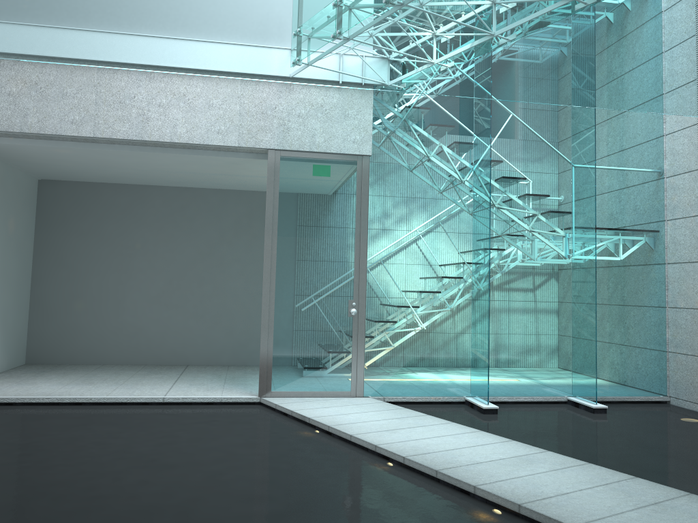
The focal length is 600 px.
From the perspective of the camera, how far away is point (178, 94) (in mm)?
4952

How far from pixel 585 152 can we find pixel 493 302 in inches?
60.6

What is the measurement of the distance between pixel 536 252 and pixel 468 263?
64 centimetres

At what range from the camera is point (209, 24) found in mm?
1975

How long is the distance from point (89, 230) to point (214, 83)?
2.69 m

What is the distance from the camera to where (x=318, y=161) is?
5.13 metres

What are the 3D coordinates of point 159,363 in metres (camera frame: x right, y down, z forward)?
(-2.09, 1.36, 6.68)

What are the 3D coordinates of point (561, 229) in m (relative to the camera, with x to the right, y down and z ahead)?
(1.92, -0.10, 5.45)

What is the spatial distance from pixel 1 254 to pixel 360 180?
11.4ft

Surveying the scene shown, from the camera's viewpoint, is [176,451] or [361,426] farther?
[361,426]

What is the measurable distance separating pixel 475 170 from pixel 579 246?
1140 mm

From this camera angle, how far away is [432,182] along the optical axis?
208 inches

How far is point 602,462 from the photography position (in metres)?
3.49

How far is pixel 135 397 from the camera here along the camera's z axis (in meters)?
4.74

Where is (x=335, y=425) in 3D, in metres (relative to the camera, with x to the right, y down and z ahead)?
(-0.09, 1.21, 3.97)

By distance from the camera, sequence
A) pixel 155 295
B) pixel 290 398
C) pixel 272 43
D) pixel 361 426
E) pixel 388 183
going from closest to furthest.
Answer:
pixel 272 43, pixel 361 426, pixel 290 398, pixel 388 183, pixel 155 295

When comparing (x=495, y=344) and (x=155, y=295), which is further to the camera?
(x=155, y=295)

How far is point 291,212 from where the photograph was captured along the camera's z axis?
16.6 feet

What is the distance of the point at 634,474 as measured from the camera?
3.25m

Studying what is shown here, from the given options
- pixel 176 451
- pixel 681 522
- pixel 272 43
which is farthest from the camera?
pixel 176 451

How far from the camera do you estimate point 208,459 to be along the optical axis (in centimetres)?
332

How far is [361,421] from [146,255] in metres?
3.70

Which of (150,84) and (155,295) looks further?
(155,295)
